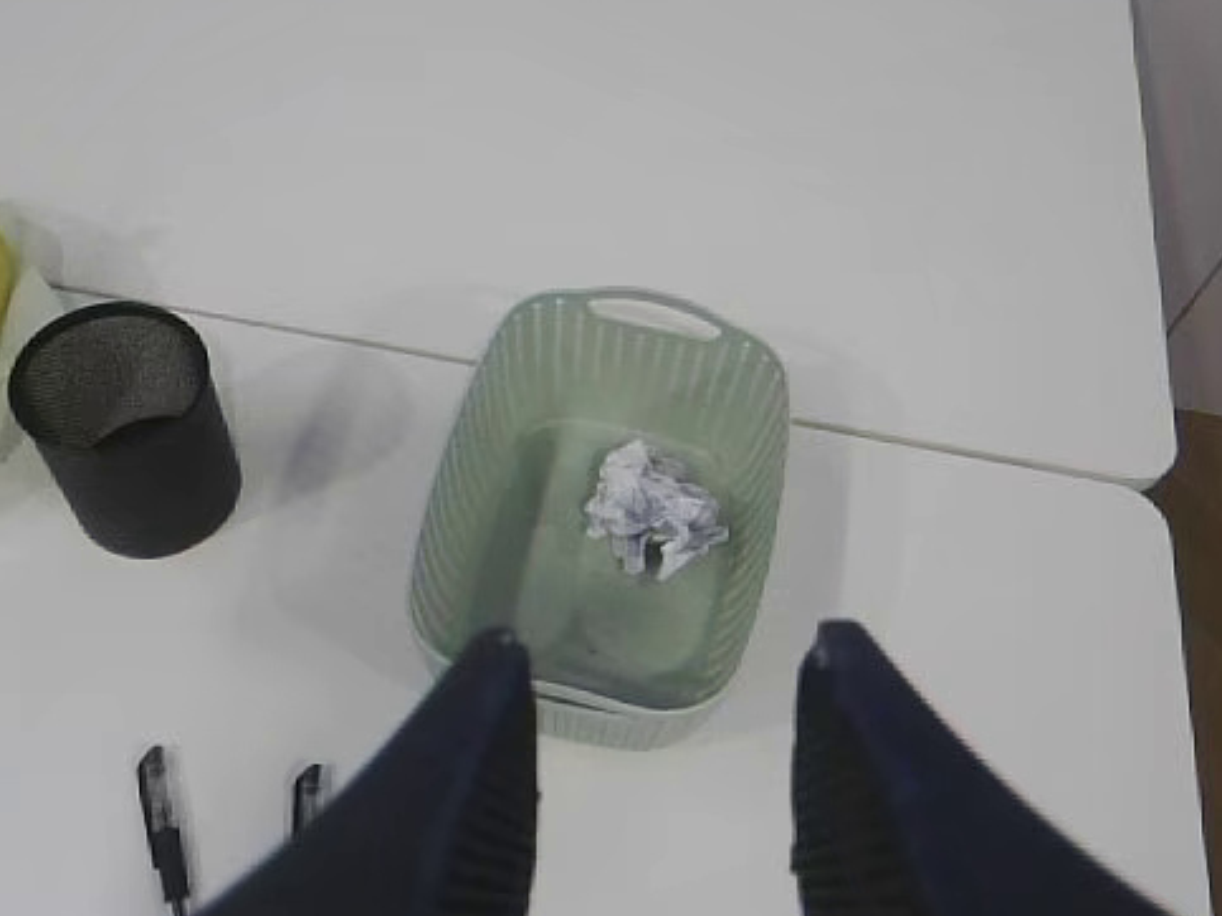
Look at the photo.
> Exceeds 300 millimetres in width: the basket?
No
